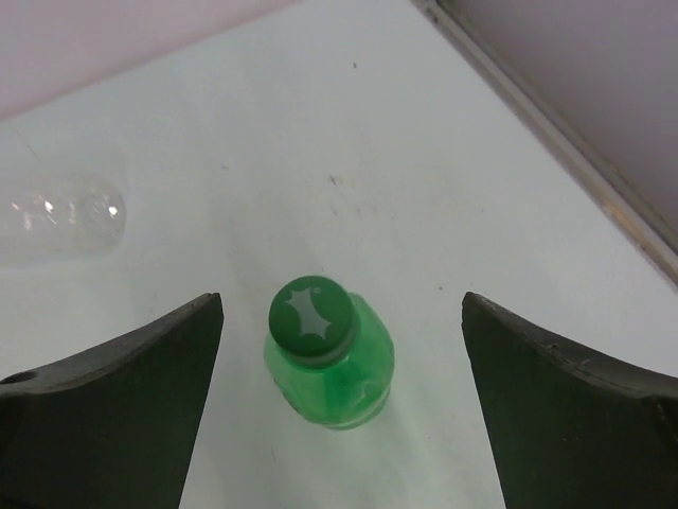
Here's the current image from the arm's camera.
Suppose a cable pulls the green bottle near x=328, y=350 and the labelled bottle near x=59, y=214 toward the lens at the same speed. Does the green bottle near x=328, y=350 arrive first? yes
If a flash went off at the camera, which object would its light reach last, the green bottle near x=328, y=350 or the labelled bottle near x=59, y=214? the labelled bottle
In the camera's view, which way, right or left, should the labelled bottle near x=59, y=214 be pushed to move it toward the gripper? right
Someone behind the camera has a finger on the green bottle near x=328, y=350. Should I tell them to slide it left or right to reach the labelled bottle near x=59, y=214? left
